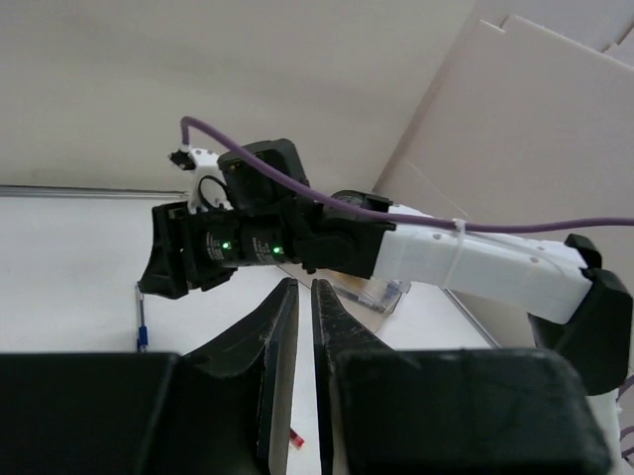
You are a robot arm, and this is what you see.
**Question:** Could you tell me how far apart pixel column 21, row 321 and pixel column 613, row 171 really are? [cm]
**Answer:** 93.9 cm

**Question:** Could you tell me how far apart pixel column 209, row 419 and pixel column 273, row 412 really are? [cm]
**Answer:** 3.9 cm

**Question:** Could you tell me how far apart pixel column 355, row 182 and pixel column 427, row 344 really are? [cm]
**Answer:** 49.5 cm

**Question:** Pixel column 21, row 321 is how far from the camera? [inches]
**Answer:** Somewhere near 18.0 in.

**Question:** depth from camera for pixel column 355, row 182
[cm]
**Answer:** Pixel column 355, row 182 sits about 106.0 cm away.

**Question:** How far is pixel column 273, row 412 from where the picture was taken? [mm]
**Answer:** It's about 84 mm away.

